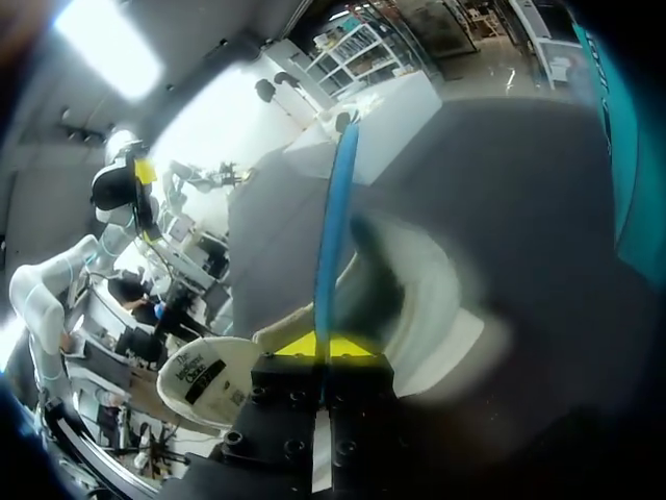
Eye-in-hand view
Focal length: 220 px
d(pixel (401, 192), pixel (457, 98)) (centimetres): 32.4
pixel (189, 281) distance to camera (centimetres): 202.3
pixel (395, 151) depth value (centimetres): 35.9
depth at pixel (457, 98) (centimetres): 33.9
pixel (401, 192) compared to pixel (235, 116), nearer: pixel (401, 192)
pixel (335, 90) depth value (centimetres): 402.4
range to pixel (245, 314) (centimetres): 41.2
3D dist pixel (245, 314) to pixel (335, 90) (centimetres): 527.6
